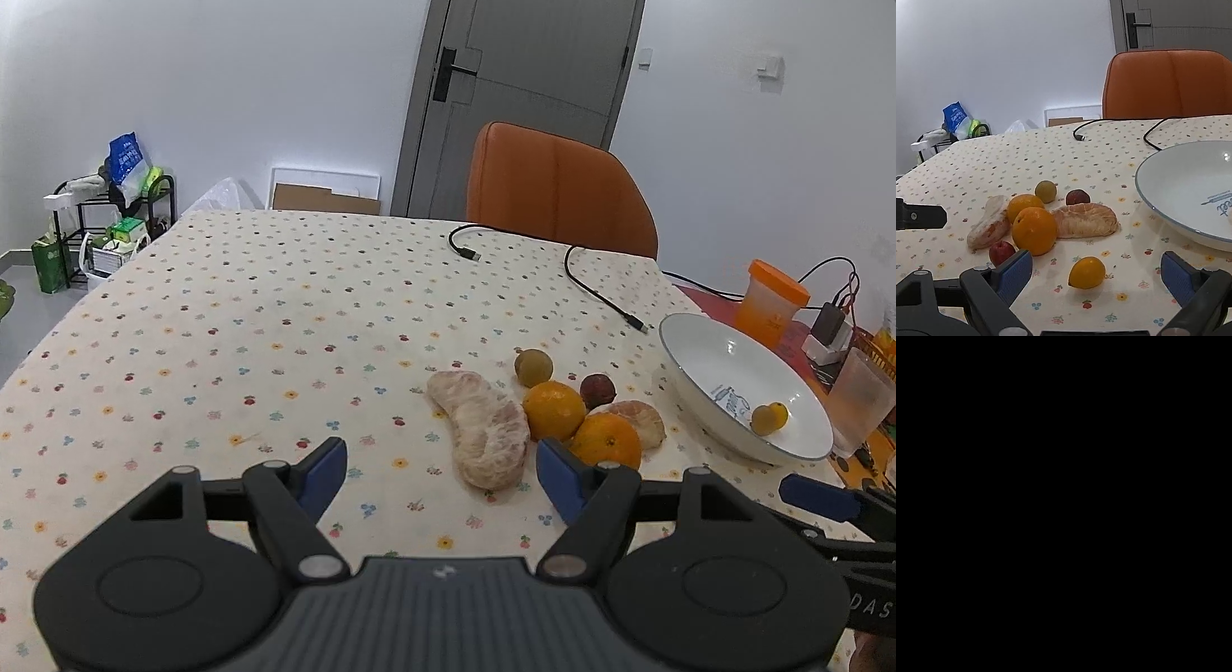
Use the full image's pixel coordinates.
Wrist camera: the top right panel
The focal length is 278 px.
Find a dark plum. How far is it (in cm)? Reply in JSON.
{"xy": [1078, 197], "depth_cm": 28.3}
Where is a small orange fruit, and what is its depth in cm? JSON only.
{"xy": [1086, 272], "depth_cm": 19.1}
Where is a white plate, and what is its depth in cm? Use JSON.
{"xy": [1180, 170], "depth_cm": 30.9}
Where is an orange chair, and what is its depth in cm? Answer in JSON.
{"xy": [1180, 84], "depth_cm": 69.9}
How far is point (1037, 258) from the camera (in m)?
0.231
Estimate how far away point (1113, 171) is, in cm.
36.3
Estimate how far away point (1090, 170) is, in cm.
37.7
